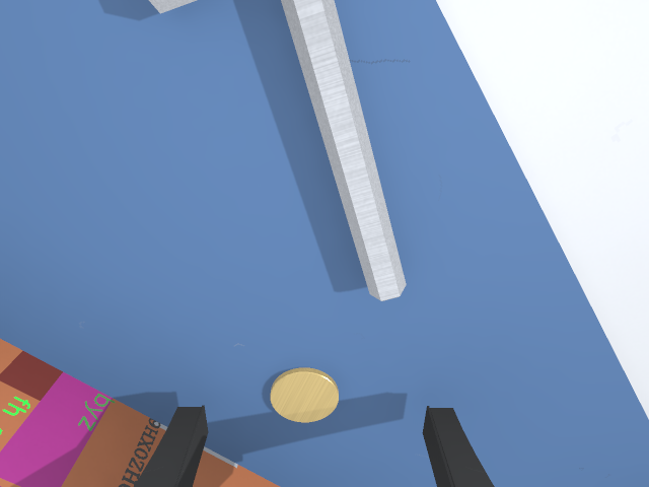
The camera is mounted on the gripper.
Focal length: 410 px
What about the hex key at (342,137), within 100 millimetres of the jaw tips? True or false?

True.

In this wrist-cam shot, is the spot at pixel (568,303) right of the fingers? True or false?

True.

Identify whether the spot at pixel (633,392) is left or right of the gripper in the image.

Right.

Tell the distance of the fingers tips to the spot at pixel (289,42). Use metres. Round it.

Roughly 0.09 metres.

